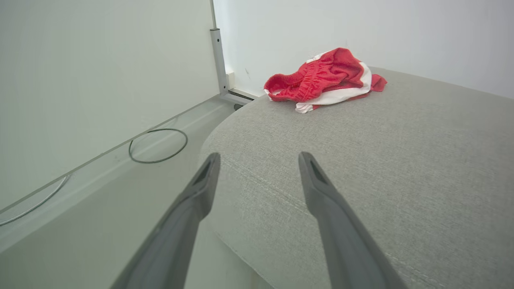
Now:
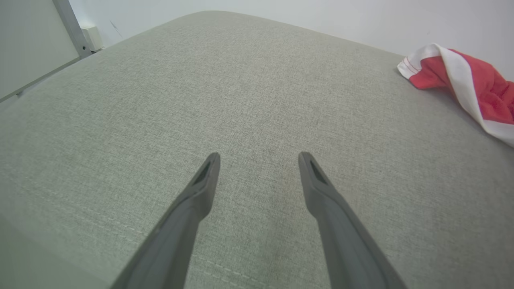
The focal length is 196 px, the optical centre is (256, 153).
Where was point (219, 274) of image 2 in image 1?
[397, 254]
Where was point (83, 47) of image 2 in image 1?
[224, 87]
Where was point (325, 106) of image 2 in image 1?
[471, 148]
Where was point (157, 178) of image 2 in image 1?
[340, 182]
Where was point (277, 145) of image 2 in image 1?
[432, 173]
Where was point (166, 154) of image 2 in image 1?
[343, 168]
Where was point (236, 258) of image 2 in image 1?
[409, 246]
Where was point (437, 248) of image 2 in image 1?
out of view
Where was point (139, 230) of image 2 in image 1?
hidden
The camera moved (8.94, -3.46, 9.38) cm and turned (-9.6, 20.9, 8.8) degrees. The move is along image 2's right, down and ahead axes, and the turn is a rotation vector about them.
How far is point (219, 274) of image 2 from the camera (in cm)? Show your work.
In image 1: (397, 254)
Lens distortion: small
With the camera's turn undone = (397, 254) rotated by (9.6, -20.9, -8.8) degrees = (312, 190)
Disparity in x = 312 - 219 = 93 px
Pixels from centre = 312 - 256 = 56 px
Depth = (focal length * move right - pixels from centre * move ahead) / disparity = (196 * 8.94 - 56 * 9.38) / 93 = (1752.24 - 525.28) / 93 = 1226.96 / 93 = 13.2 cm
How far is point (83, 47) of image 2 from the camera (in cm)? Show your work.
In image 1: (224, 87)
Lens distortion: too large to triangulate
Depth by eye ~ 67.7 cm
